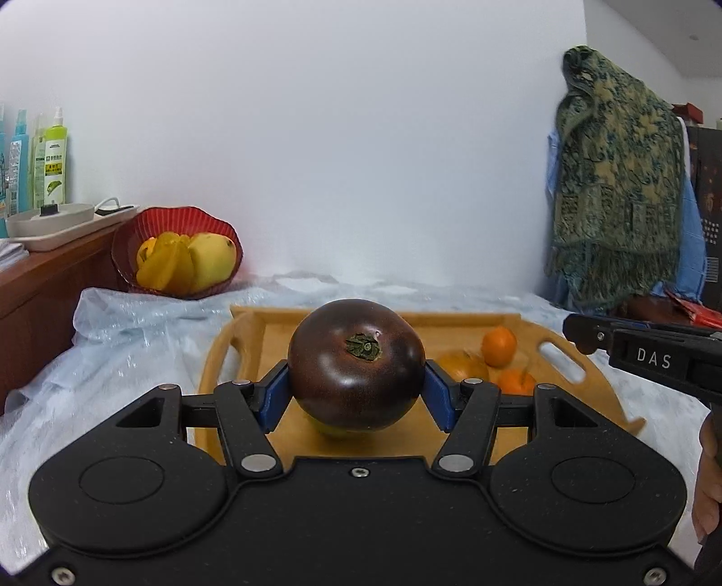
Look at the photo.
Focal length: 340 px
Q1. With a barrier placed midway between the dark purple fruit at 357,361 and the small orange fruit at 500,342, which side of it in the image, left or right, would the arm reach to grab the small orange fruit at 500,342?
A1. Right

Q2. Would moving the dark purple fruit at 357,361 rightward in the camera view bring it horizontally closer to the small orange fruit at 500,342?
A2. Yes

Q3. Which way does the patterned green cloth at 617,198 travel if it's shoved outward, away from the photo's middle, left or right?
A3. Right

